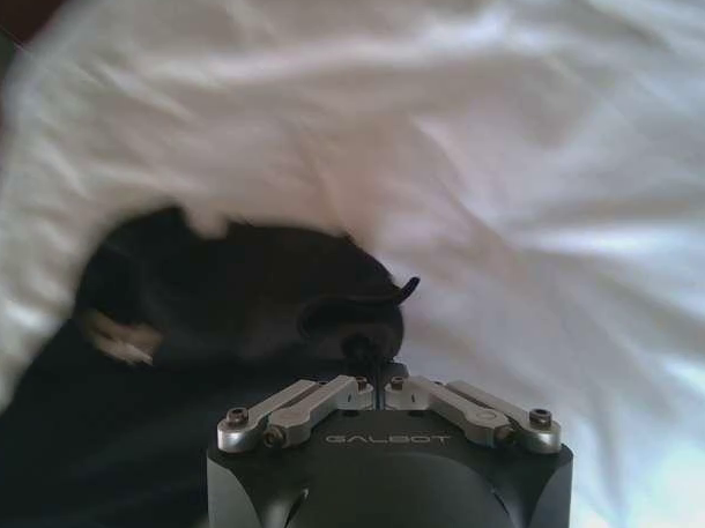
For this image, determine the depth of pixel <301, 149>. Use inches.
=> 21.6
From the camera's point of view, is pixel <696, 194> more than 18in away? (yes/no)
=> no
How far away does pixel <527, 83> sit from the point where this was shot (inches)?
=> 16.2
So how far away from us is pixel <102, 236> in this picture (inches)?
=> 24.2
